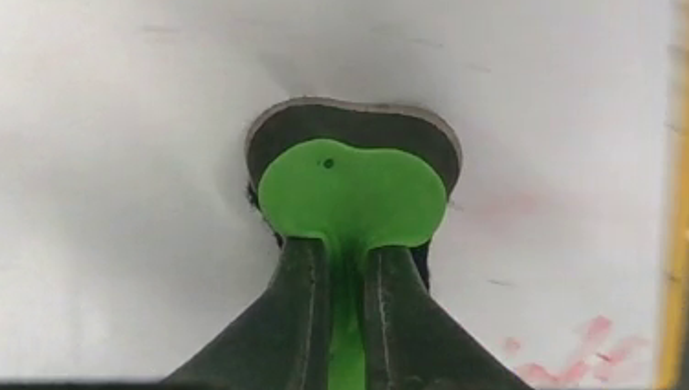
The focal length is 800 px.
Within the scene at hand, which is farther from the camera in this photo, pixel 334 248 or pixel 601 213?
pixel 601 213

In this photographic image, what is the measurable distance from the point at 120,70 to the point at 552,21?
0.227ft

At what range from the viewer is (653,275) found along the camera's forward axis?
0.593 feet

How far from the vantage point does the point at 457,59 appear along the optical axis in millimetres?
130

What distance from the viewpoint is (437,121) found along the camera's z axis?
136 mm

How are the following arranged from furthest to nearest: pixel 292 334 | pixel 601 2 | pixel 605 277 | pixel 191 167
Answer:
pixel 605 277
pixel 191 167
pixel 601 2
pixel 292 334

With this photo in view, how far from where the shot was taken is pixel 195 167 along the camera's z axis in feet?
0.470

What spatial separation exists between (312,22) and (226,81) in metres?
0.018

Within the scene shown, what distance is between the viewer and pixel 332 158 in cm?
12.7

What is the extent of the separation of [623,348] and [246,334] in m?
0.140

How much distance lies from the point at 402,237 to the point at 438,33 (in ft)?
0.110

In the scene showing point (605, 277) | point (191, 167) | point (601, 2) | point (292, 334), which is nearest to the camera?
point (292, 334)

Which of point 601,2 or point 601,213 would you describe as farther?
point 601,213

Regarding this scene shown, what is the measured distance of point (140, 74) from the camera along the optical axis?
0.414ft

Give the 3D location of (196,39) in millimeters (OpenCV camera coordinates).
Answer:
(-23, -24, 122)

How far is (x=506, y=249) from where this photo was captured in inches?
6.67

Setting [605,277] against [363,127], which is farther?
[605,277]

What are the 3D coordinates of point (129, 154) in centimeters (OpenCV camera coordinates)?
(-3.8, -0.7, 14.0)

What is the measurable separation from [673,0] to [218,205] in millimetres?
88

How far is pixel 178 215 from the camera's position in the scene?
0.153m

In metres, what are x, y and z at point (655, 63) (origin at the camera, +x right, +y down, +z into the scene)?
(0.053, -0.022, 0.132)

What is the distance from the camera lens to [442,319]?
0.099 metres

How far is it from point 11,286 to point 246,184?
0.189 feet
